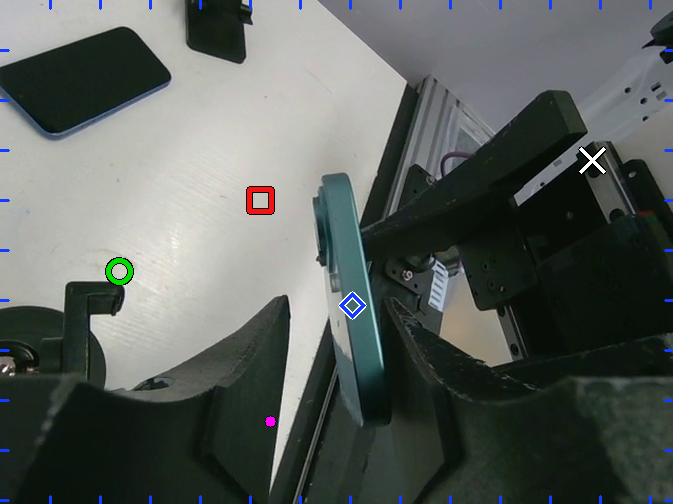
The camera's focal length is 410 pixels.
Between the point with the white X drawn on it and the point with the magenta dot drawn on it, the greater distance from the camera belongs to the point with the white X drawn on it.
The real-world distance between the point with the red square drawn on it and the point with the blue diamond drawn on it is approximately 38.4 cm.
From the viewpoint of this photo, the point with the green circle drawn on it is 36.8 cm away.
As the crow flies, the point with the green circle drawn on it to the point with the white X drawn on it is 36.6 cm.
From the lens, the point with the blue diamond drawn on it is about 10.5 cm away.
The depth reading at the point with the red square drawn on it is 47.0 cm.
